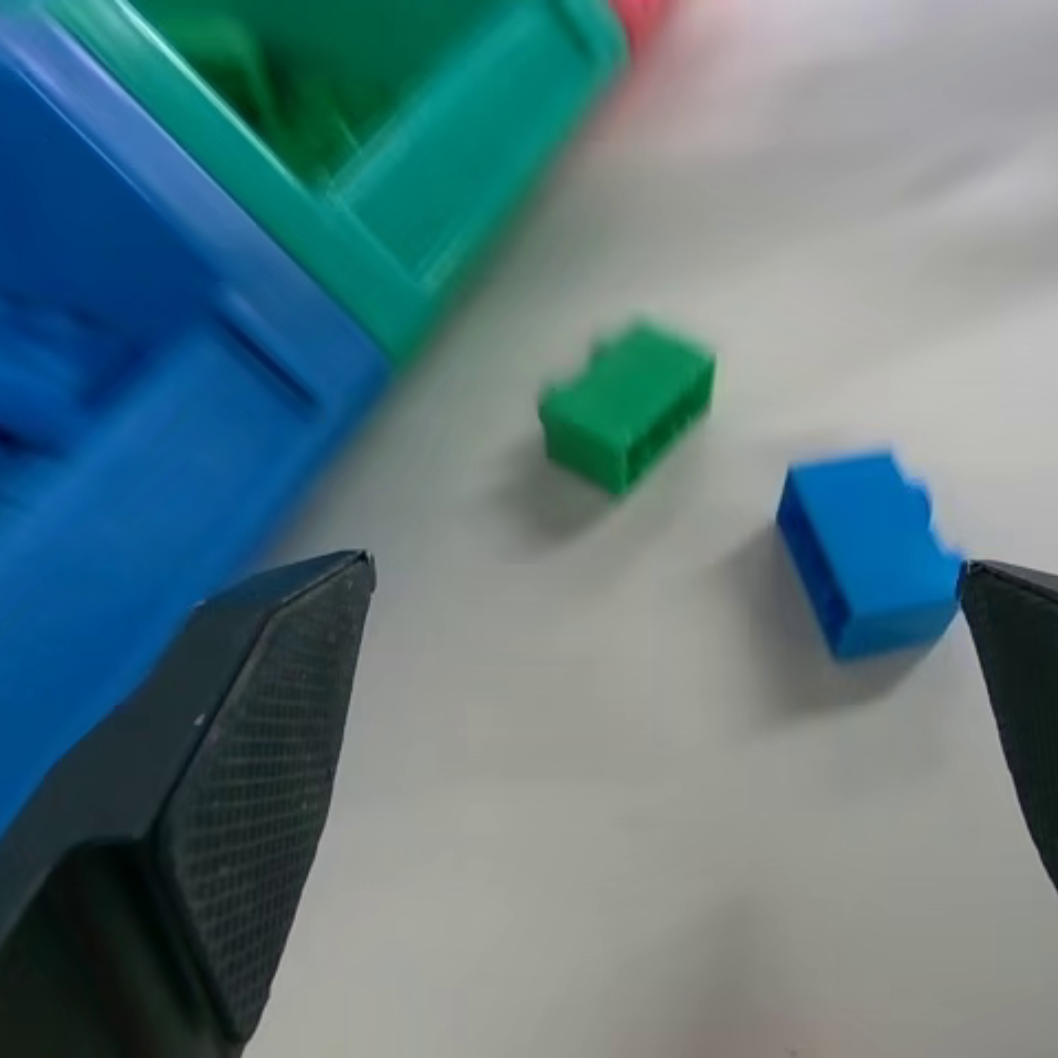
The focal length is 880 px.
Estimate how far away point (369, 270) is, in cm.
15.3
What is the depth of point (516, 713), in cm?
14.9
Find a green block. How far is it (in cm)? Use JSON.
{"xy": [640, 395], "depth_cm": 17.1}
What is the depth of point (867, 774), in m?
0.138
